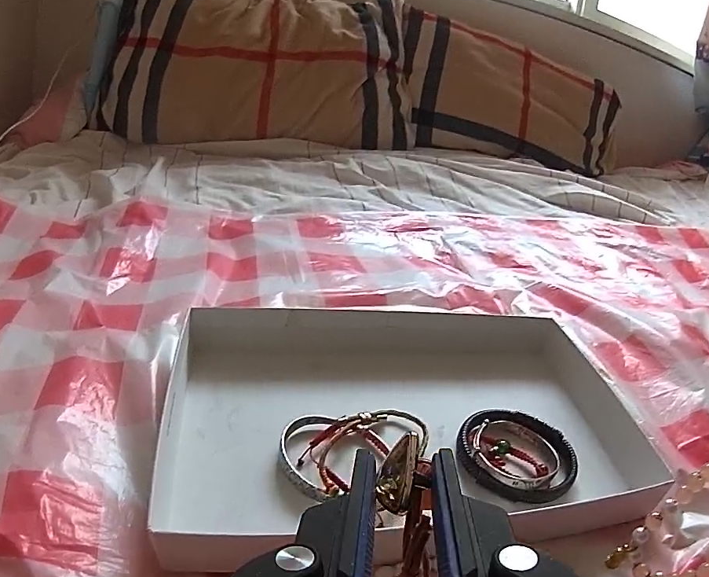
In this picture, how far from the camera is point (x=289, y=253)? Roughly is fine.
53 centimeters
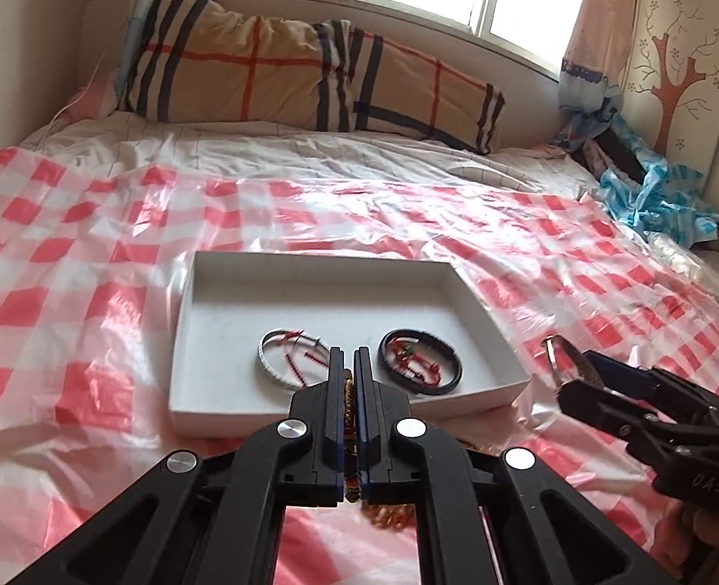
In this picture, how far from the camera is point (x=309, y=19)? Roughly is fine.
84 centimeters
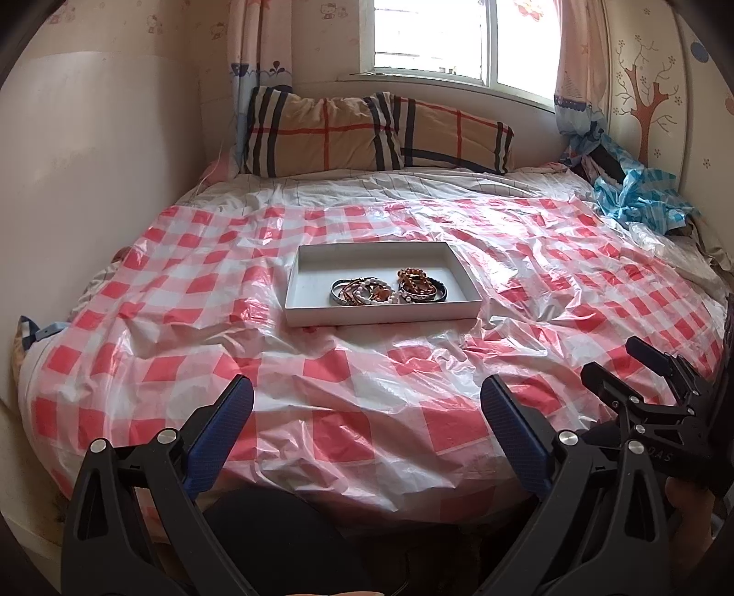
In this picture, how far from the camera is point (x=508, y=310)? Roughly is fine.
41 centimeters
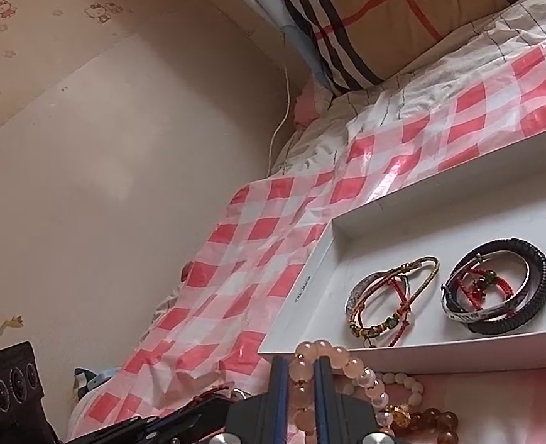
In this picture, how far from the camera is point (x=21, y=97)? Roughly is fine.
83 centimeters
